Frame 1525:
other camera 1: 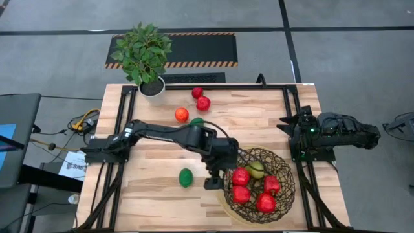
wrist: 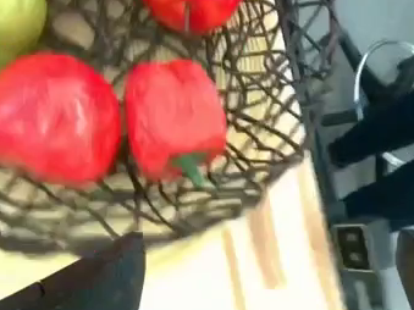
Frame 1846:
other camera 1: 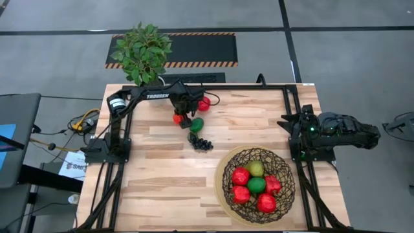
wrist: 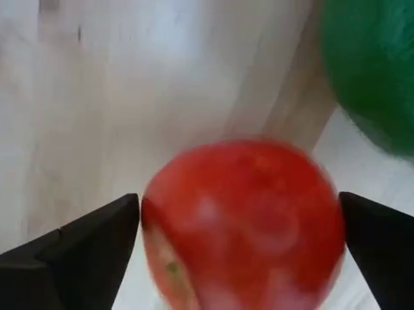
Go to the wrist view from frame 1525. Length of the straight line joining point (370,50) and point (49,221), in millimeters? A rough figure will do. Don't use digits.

One thousand five hundred eighty-six millimetres

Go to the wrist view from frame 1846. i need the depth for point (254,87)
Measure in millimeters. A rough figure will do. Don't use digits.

One hundred twenty-six millimetres

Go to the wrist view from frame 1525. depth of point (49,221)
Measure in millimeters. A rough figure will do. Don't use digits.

Two hundred ninety-three millimetres

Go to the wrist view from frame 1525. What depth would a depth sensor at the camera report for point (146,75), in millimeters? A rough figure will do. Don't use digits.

Two hundred sixty-three millimetres

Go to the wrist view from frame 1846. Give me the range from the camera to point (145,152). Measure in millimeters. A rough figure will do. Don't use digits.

One hundred forty-one millimetres

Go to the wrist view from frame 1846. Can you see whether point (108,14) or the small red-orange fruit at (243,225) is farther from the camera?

Point (108,14)

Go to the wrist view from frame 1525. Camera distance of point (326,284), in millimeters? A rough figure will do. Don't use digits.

Three hundred fifty-eight millimetres

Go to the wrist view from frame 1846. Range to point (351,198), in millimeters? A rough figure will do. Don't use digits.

Ninety-eight millimetres

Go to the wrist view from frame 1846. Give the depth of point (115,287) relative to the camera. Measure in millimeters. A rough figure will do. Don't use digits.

Eighty-seven millimetres

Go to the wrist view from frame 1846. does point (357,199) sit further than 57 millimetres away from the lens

Yep

